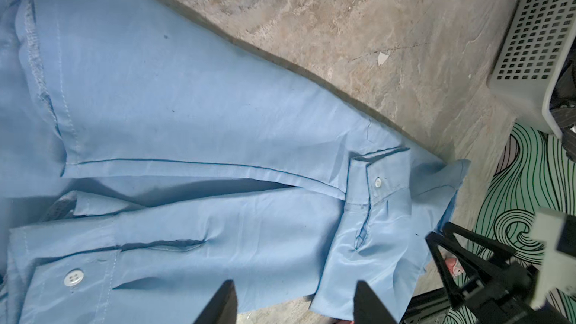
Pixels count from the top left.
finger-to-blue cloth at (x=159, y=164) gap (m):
0.159
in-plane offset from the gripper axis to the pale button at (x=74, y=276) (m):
left: 0.160, down: 0.074
